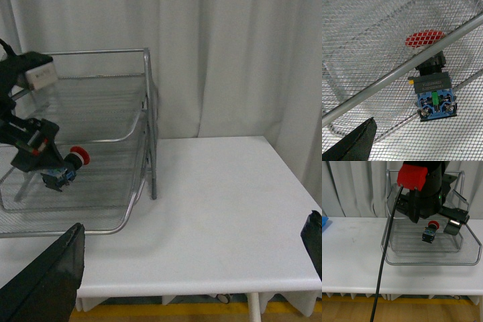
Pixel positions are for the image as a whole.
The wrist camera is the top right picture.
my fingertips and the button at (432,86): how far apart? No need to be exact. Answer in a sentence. From the end effector fingertips to the button at (432,86) it is 0.05 m.
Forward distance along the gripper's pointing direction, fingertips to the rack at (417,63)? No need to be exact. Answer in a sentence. In the pointing direction, the distance still to close between the jaws and the rack at (417,63) is 0.03 m.
